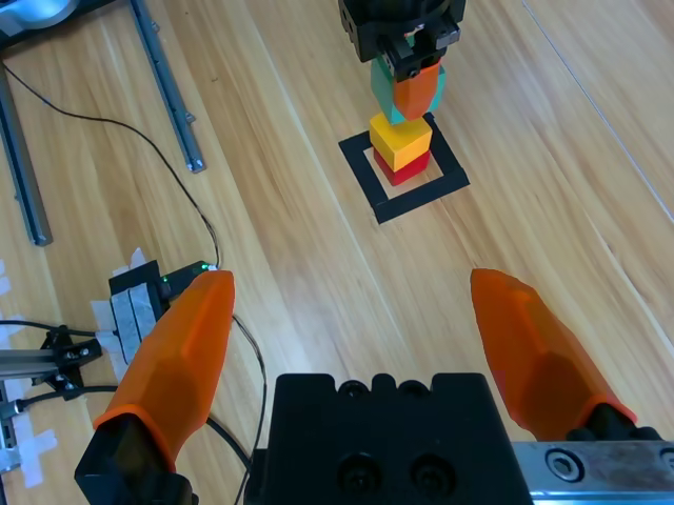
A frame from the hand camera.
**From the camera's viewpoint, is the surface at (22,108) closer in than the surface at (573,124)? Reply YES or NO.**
NO.

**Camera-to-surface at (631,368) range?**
37.0 cm.

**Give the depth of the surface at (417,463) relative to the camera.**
6.8 cm.

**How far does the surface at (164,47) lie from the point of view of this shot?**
49.0 cm.

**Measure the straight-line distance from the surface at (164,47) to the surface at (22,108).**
18.6 cm.

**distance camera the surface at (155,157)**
46.1 cm.

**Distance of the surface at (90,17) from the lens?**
50.9 cm.

